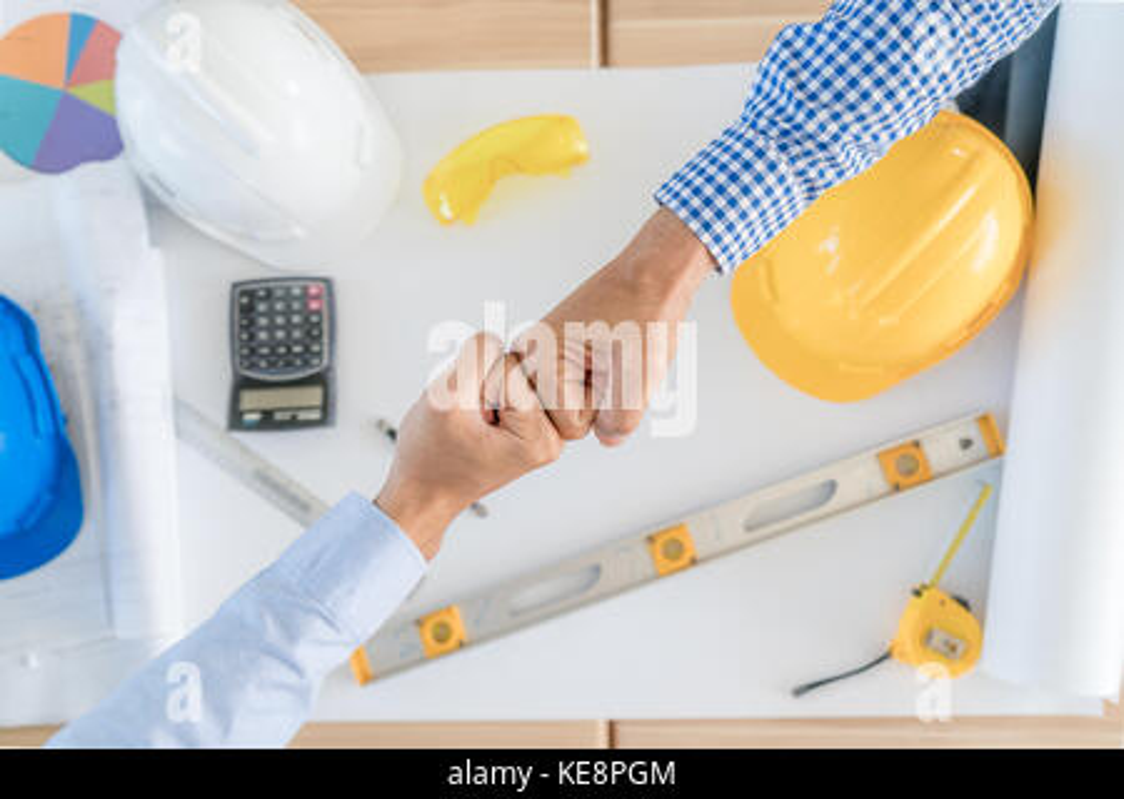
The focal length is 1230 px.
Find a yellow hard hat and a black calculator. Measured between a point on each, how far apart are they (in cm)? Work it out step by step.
Yellow hard hat: at (890, 265), depth ≈ 104.8 cm
Black calculator: at (283, 353), depth ≈ 115.3 cm
Gap in the image plane ≈ 54.7 cm
Depth gap = 115.3 - 104.8 = 10.5 cm
Total distance = √(gap in the image plane² + depth gap²) = √(54.7² + 10.5²) = 55.7 cm
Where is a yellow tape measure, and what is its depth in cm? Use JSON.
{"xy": [932, 622], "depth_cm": 113.0}
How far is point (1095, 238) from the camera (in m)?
1.032
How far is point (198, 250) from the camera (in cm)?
117.3
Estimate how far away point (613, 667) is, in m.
1.169
